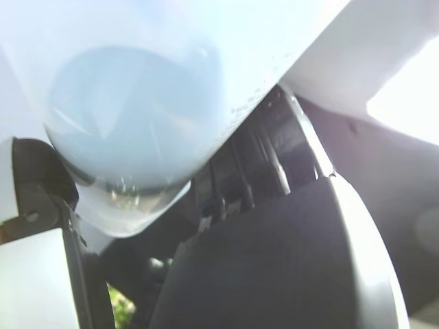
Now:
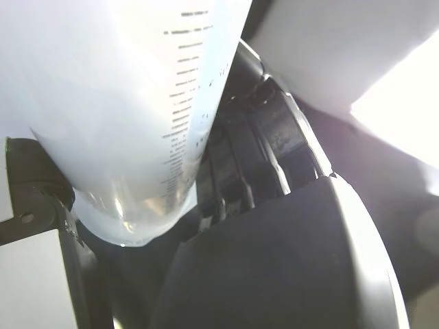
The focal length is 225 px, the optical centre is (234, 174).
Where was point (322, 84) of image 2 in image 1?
[331, 88]
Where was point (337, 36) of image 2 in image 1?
[339, 40]
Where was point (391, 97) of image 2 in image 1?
[409, 93]
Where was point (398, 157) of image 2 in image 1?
[427, 152]
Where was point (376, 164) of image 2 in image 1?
[404, 160]
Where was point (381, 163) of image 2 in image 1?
[408, 159]
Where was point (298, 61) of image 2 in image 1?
[303, 68]
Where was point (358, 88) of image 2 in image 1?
[371, 88]
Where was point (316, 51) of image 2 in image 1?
[320, 57]
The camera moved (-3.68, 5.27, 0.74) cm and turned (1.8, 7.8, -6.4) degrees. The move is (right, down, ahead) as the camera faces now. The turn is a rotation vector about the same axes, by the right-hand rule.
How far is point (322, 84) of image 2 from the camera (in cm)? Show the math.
In image 1: (331, 88)
Lens distortion: small
With the camera's turn undone = (331, 88) rotated by (-1.8, -7.8, 6.4) degrees = (304, 109)
Disparity in y = 109 - 84 = 25 px
Pixels from centre = 109 - 174 = -65 px
Depth = (focal length · move down - pixels from centre · move ahead) / disparity = (225 · 5.27 - (-65) · 0.74) / 25 = (1185.75 - (-48.1)) / 25 = 1233.85 / 25 = 49.4 cm
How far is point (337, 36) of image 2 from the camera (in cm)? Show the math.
In image 1: (339, 40)
Lens distortion: small
With the camera's turn undone = (339, 40) rotated by (-1.8, -7.8, 6.4) degrees = (315, 66)
Disparity in y = 66 - 36 = 30 px
Pixels from centre = 66 - 174 = -108 px
Depth = (focal length · move down - pixels from centre · move ahead) / disparity = (225 · 5.27 - (-108) · 0.74) / 30 = (1185.75 - (-79.92)) / 30 = 1265.67 / 30 = 42.2 cm
